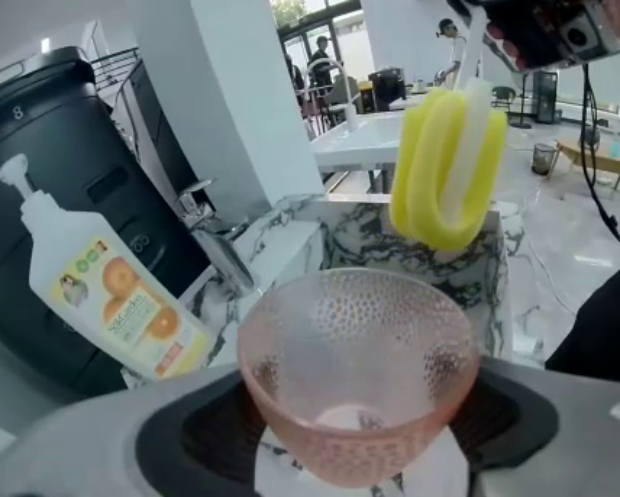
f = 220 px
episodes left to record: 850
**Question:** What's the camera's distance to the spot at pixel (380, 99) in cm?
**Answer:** 273.7 cm.

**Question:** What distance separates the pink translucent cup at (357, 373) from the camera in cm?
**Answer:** 10.2 cm.

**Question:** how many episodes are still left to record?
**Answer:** 850 episodes

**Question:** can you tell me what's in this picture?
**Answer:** a gripper holds a pink translucent cup by a marble-patterned sink, with a yellow sponge brush above it and a white pump bottle off to the left.

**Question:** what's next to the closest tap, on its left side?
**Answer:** a white pump bottle with oranges on its label is next to the tap.

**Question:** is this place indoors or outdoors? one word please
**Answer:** indoors

